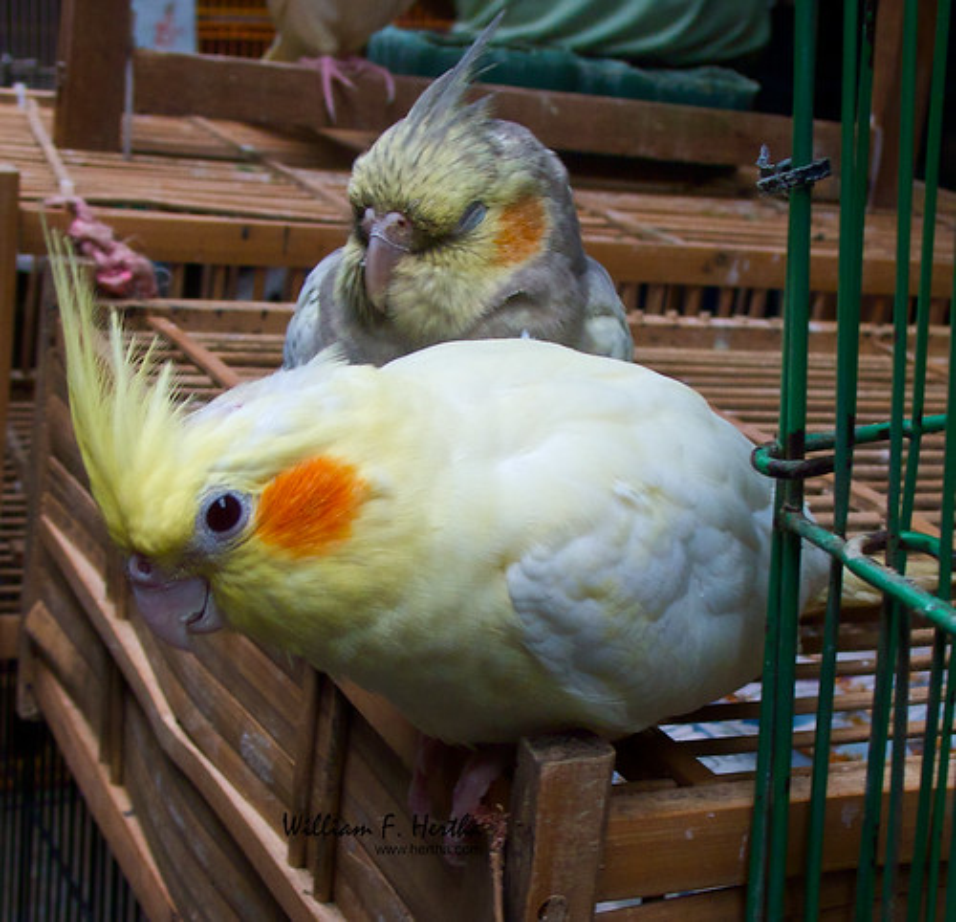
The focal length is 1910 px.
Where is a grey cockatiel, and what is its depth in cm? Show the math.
Pixel: (457, 243)
Opposite edges: (312, 270), (576, 220)
Size in pixels = sqrt((576 - 312)**2 + (270 - 220)**2) = 269 px
Physical size ~ 5.8 cm
Depth = focal length * physical size / size in pixels = 1910 * 5.8 / 269 = 41.2 cm
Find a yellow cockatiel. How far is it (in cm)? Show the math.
Pixel: (444, 528)
Opposite edges: (83, 454), (817, 580)
Size in pixels = sqrt((817 - 83)**2 + (580 - 454)**2) = 745 px
Physical size ~ 11.7 cm
Depth = focal length * physical size / size in pixels = 1910 * 11.7 / 745 = 30.0 cm
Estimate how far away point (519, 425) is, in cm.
31.4
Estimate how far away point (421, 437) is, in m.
0.304
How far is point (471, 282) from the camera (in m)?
0.409
